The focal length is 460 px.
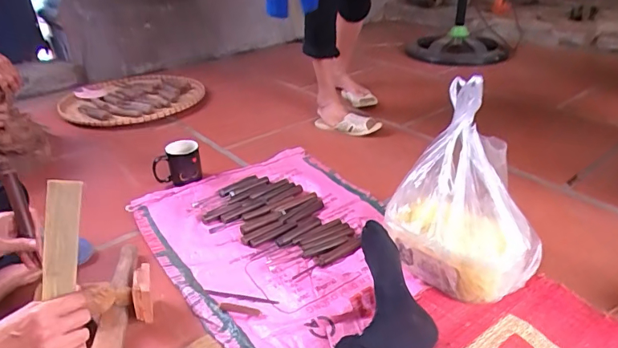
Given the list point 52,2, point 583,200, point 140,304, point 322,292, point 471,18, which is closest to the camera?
point 140,304

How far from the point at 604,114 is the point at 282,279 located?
1080mm

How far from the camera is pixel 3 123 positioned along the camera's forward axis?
1.037m

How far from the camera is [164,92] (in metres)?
1.492

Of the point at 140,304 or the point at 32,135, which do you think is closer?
the point at 140,304

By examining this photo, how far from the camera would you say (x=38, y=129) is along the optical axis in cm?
117.1

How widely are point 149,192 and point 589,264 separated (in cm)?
91.9

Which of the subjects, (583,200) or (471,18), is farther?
(471,18)

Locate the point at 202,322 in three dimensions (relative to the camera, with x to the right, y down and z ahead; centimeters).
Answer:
(-17.4, 24.4, 74.7)

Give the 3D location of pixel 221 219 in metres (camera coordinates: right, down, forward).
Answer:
(-0.189, 0.098, 0.991)

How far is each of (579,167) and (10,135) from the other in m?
1.398

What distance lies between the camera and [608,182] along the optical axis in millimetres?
1089

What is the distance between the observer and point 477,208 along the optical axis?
74.0 cm

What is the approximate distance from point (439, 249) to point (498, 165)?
0.185 meters

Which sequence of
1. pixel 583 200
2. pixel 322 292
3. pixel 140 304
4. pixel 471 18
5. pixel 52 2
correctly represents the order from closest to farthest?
pixel 140 304, pixel 322 292, pixel 583 200, pixel 52 2, pixel 471 18

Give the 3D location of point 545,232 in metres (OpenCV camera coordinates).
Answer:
(0.468, 0.115, 0.903)

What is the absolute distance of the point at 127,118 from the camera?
4.409ft

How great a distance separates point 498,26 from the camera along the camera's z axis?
2068 millimetres

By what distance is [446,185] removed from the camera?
75.6 cm

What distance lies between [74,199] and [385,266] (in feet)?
1.481

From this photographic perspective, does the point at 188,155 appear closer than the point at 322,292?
No

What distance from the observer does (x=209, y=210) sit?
1.014 meters

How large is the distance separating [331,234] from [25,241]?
53.7cm
